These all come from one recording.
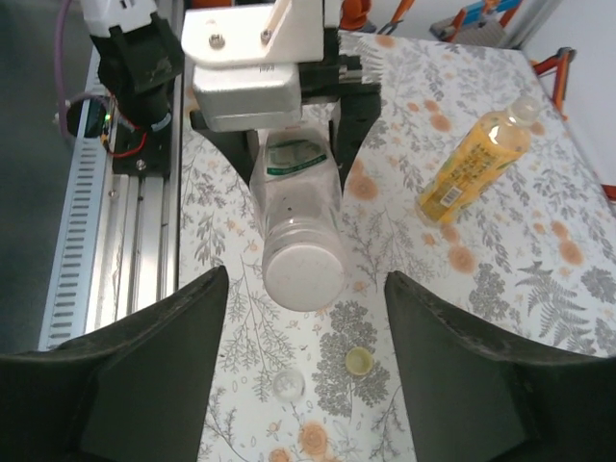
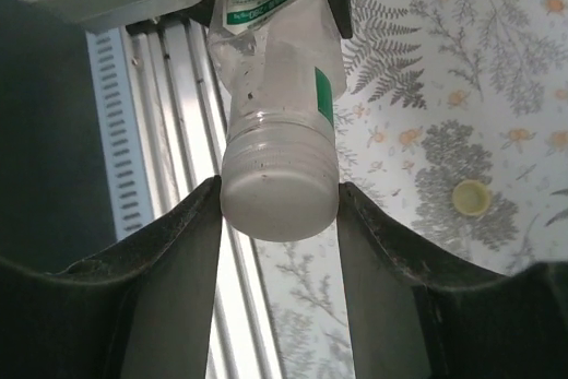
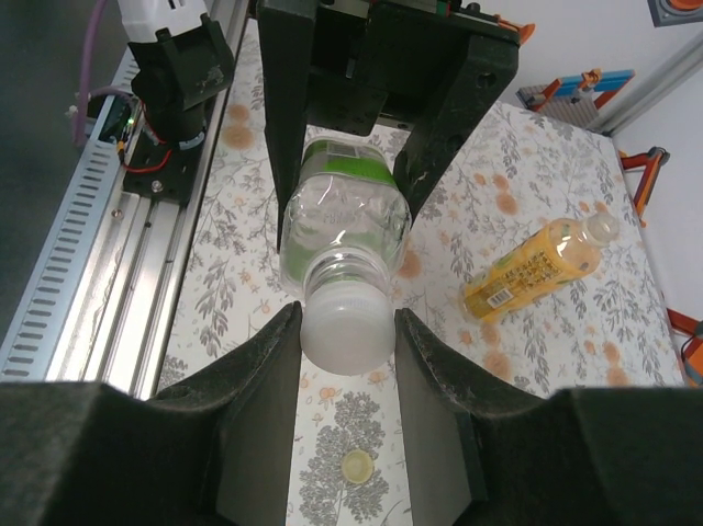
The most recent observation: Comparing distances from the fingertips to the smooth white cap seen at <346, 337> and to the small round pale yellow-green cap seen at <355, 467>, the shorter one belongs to the smooth white cap.
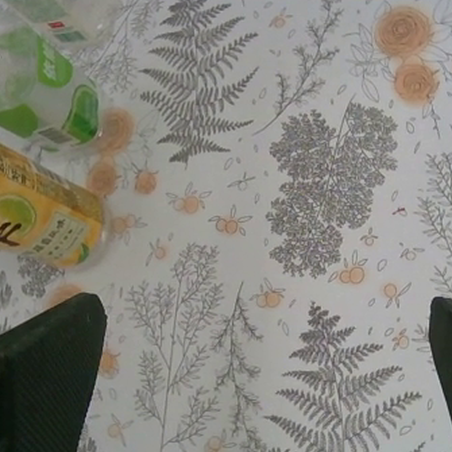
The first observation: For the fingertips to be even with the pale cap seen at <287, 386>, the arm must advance 52mm.
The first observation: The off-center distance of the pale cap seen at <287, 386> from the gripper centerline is 23mm left.
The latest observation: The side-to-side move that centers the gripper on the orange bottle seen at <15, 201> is 141mm left.
